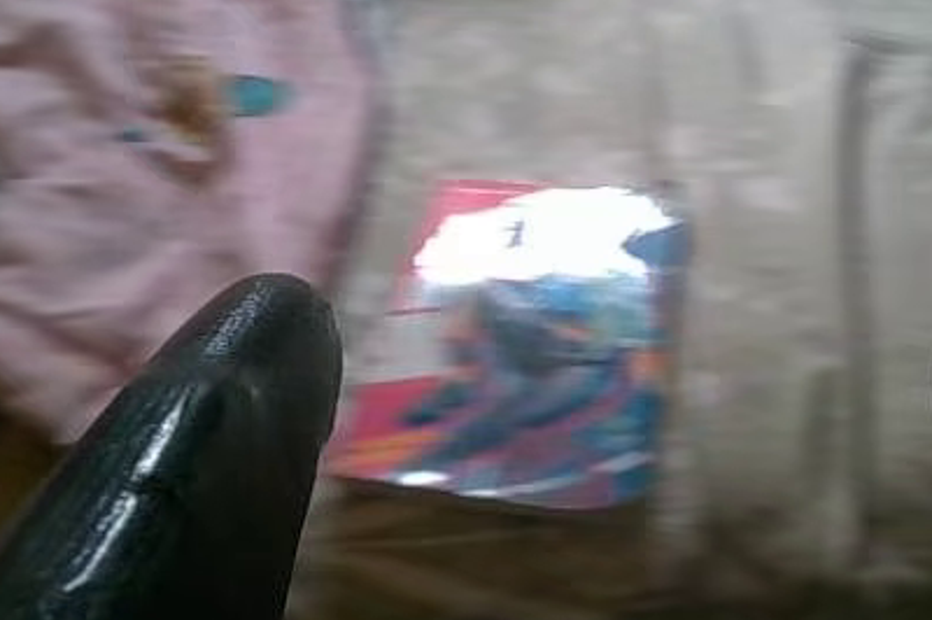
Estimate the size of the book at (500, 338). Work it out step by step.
True size: about 14.8 cm
Endpoints: (380, 321), (666, 362)
Apparent size = sqrt((666 - 380)^2 + (362 - 321)^2) = 289 px
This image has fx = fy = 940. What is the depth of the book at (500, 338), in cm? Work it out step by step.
Distance from the camera = focal length * true size / apparent size = 940 * 14.8 / 289 = 48.1 cm
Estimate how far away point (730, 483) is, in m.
0.42
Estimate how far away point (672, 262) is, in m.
0.49
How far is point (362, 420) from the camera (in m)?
0.44
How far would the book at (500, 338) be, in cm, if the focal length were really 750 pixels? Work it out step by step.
Distance from the camera = focal length * true size / apparent size = 750 * 14.8 / 289 = 38.4 cm
